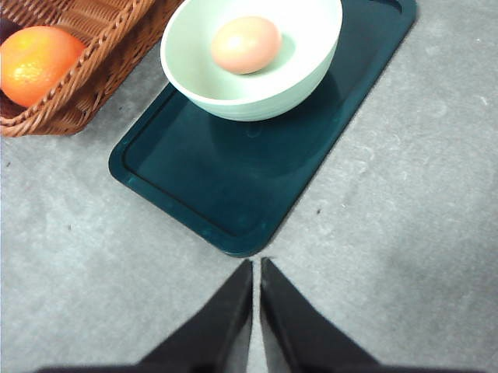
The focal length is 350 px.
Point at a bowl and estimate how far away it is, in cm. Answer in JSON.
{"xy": [308, 35], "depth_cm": 28.2}
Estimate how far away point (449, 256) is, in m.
0.22
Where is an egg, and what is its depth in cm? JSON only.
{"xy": [246, 44], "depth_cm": 27.3}
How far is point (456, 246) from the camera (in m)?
0.22
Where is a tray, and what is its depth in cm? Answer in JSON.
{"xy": [227, 178], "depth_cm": 27.4}
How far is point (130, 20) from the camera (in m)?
0.29
